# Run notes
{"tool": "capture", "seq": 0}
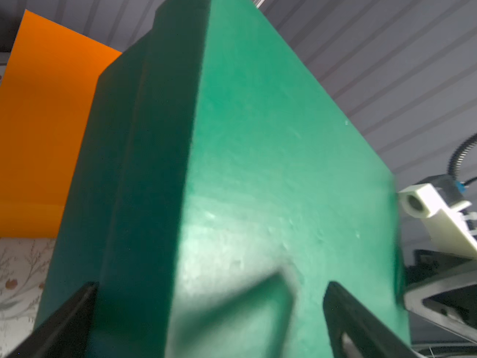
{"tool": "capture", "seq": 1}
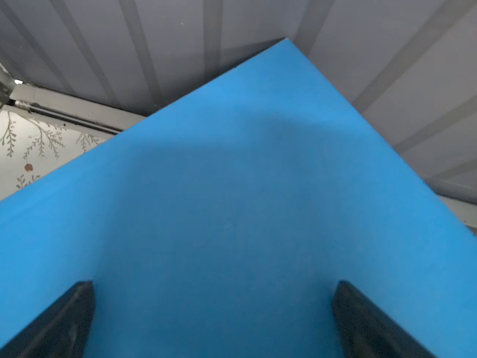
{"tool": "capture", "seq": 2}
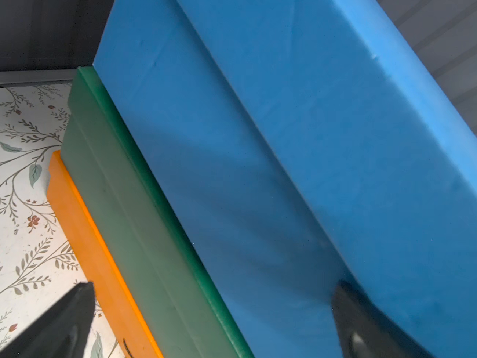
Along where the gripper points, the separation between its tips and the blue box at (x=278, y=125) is 25 mm.
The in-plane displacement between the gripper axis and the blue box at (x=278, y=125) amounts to 25 mm to the right and 55 mm up.
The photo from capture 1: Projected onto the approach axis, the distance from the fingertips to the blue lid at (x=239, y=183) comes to 38 mm.
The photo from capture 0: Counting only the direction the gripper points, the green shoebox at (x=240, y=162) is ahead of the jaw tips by 18 mm.
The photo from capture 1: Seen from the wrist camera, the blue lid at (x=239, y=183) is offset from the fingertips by 14 mm to the right.
